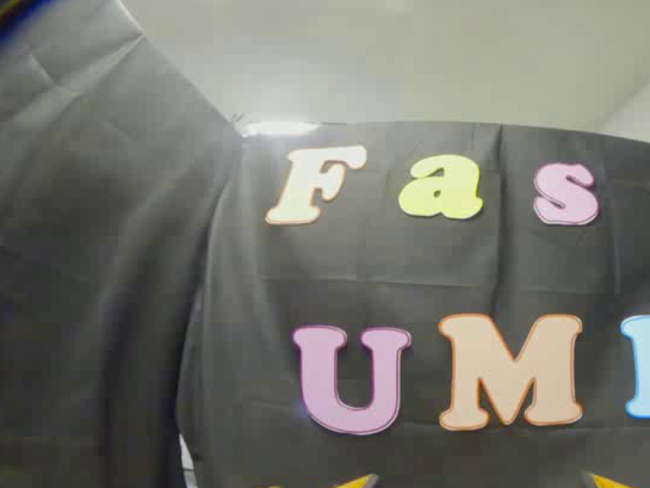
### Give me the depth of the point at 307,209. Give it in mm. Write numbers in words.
one thousand two hundred fifteen millimetres

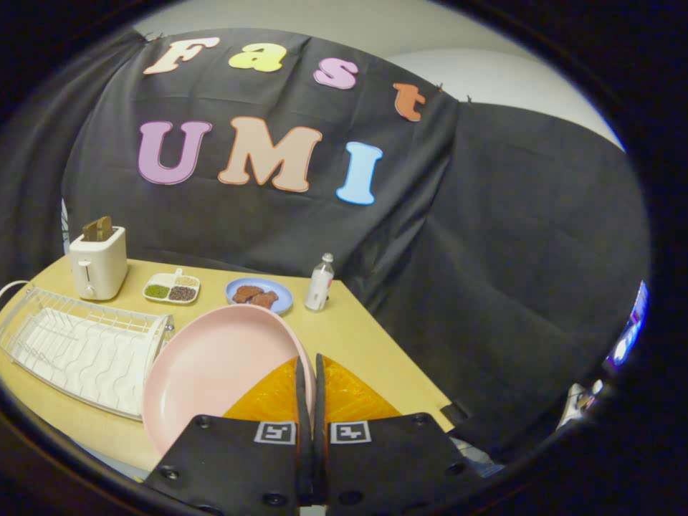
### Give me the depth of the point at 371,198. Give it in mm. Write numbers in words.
one thousand six millimetres

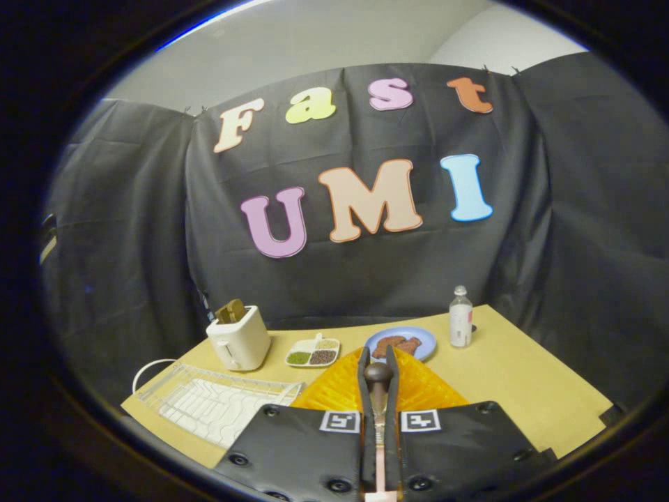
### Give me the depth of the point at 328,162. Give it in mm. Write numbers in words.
eight hundred fifty-eight millimetres

